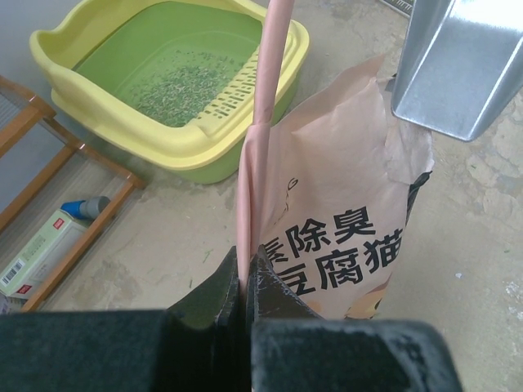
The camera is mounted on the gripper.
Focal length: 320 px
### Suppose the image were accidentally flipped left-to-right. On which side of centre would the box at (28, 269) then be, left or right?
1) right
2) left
1

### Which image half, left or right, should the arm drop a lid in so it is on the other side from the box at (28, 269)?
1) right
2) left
1

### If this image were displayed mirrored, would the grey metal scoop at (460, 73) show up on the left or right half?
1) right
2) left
2

